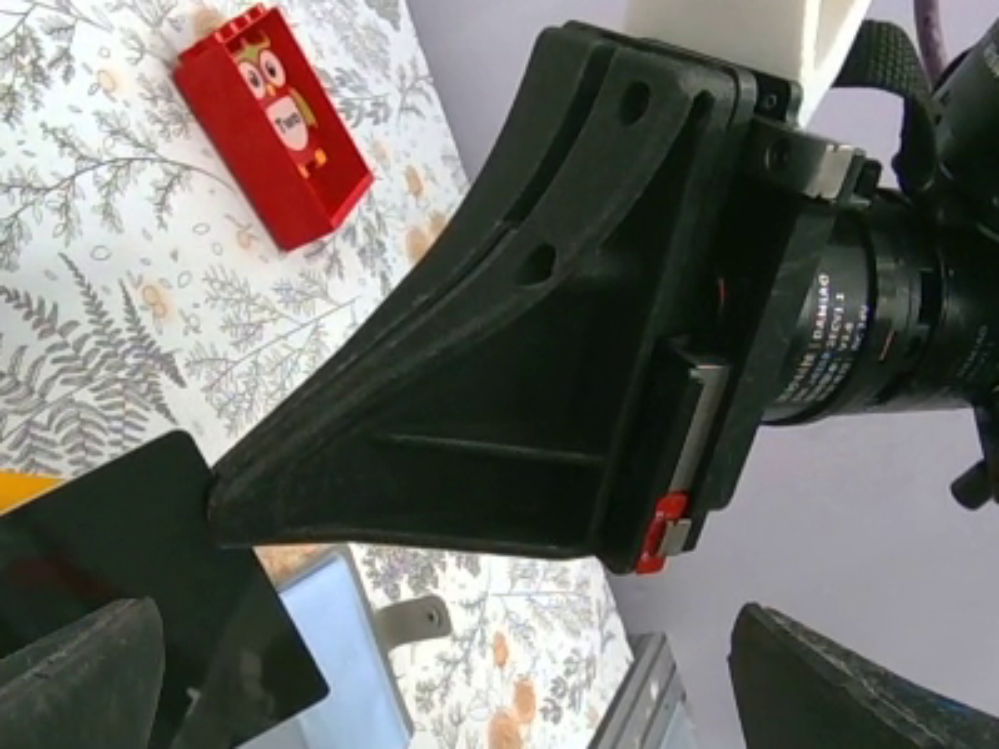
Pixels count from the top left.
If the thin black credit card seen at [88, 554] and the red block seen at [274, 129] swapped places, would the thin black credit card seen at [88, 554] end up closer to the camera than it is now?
No.
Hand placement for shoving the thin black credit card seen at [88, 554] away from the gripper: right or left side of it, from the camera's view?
Right.
